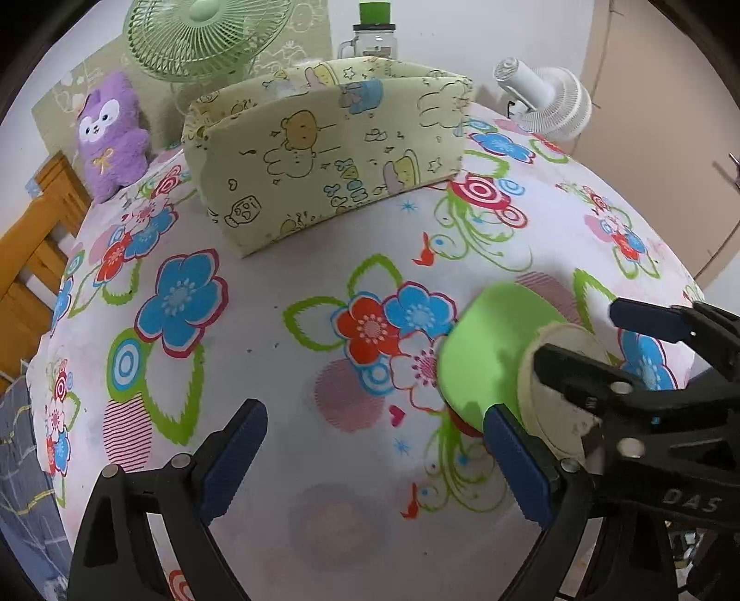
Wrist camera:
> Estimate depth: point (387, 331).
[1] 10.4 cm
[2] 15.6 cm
2
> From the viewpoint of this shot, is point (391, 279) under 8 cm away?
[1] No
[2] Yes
1
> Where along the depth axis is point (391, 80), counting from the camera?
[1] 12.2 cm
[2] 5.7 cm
1
